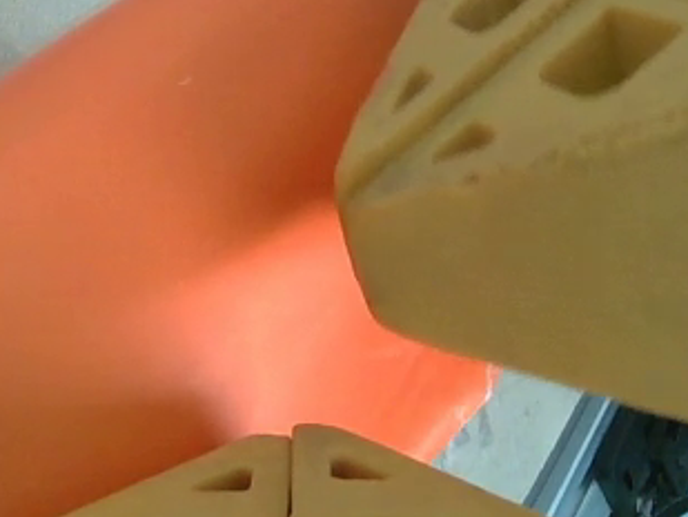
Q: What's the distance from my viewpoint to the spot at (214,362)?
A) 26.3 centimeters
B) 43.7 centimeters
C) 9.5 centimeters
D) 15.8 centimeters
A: C
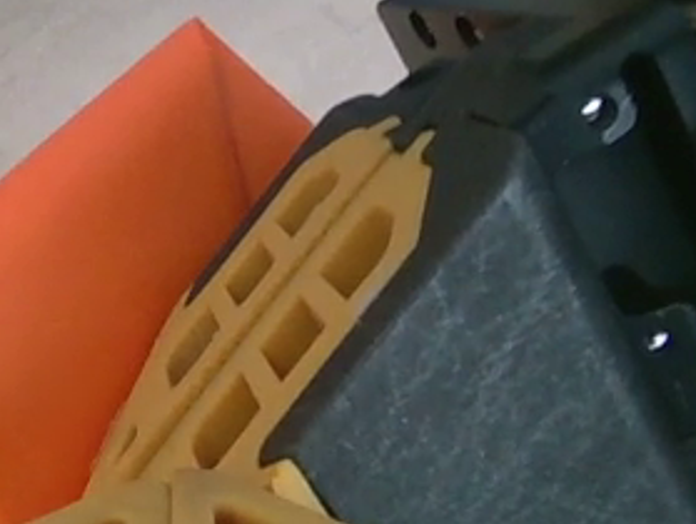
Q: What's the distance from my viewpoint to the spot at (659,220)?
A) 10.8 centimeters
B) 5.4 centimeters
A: A
